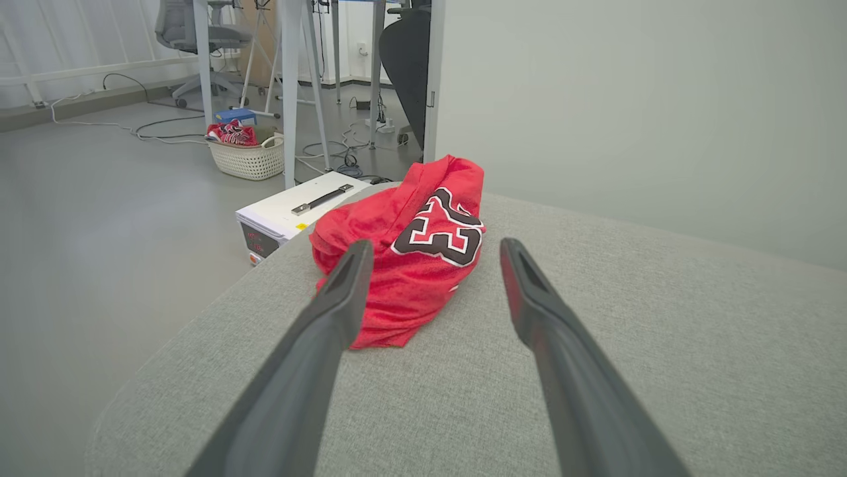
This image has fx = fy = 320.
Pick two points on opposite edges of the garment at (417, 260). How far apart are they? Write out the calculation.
Physical size ≈ 12.9 cm
Opposite edges: (379, 192), (443, 307)
Apparent size = √((443 - 379)² + (307 - 192)²) = 132 px
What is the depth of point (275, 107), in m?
2.196
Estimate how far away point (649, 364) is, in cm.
25.2
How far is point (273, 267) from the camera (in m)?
0.361
